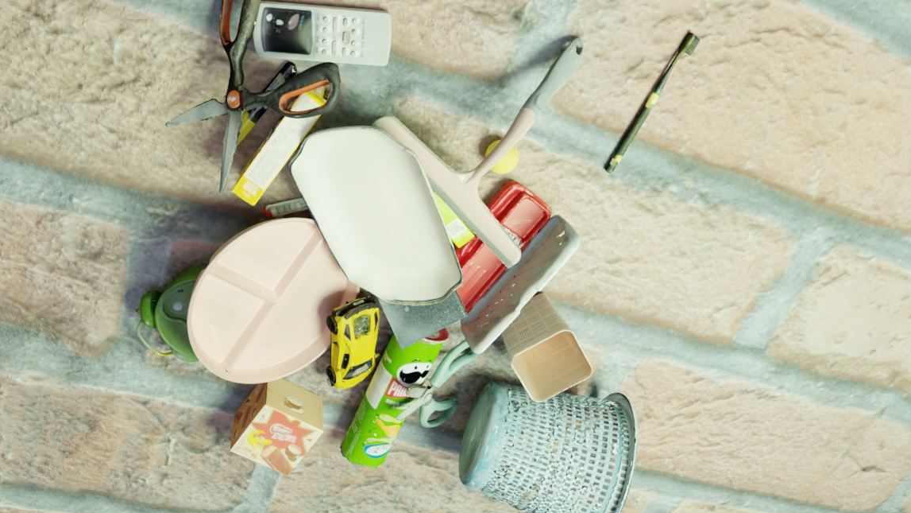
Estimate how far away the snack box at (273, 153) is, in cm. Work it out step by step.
Endpoints: (323, 87), (241, 199)
Real size ≈ 15.5 cm
Apparent size = sqrt((323 - 241)^2 + (199 - 87)^2) = 139 px
Focal length ≈ 730 px
Depth = focal length * real size / apparent size = 730 * 15.5 / 139 = 81.4 cm
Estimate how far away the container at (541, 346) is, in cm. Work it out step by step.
Endpoints: (529, 300), (575, 385)
Real size ≈ 13.1 cm
Apparent size = sqrt((575 - 529)^2 + (385 - 300)^2) = 97 px
Depth = focal length * real size / apparent size = 730 * 13.1 / 97 = 98.6 cm
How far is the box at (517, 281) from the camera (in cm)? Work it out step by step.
Endpoints: (568, 223), (465, 340)
Real size ≈ 19.8 cm
Apparent size = sqrt((568 - 465)^2 + (340 - 223)^2) = 156 px
Depth = focal length * real size / apparent size = 730 * 19.8 / 156 = 92.7 cm
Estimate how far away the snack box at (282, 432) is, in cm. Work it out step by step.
Endpoints: (296, 385), (260, 464)
Real size ≈ 12.1 cm
Apparent size = sqrt((296 - 260)^2 + (464 - 385)^2) = 87 px
Depth = focal length * real size / apparent size = 730 * 12.1 / 87 = 101.5 cm
